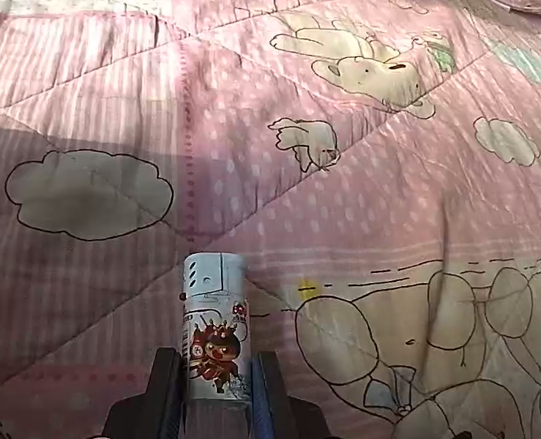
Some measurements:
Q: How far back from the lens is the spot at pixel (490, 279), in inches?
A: 7.7 inches
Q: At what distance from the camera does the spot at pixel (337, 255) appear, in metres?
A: 0.180 metres
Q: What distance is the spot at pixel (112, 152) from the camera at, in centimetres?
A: 18.2 centimetres
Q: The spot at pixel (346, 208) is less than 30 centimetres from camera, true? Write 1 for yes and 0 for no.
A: 1
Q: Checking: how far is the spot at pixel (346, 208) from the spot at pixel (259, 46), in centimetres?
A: 12.6 centimetres
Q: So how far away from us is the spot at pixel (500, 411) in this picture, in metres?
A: 0.155 metres
